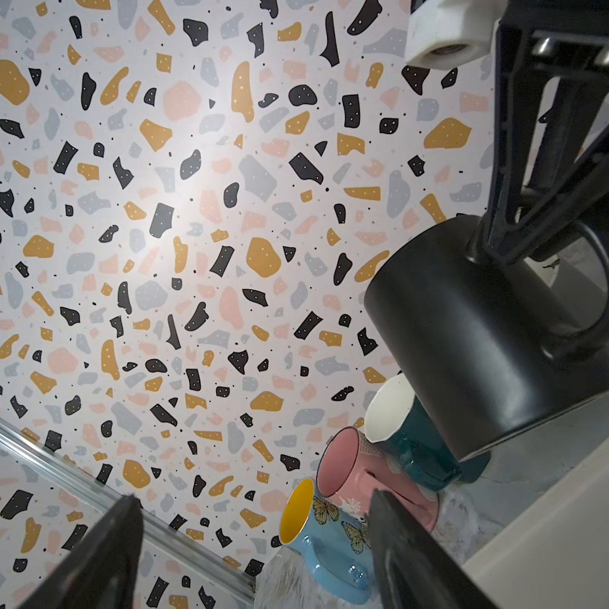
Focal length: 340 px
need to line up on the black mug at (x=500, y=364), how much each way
Right: 11.3 centimeters, then up: 0.1 centimeters.
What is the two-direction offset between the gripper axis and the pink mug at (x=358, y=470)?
Right: 11.5 centimeters, then down: 21.7 centimeters.
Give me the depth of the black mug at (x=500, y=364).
~15.6 centimeters.
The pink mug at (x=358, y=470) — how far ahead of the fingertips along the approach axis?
~20.2 centimeters.
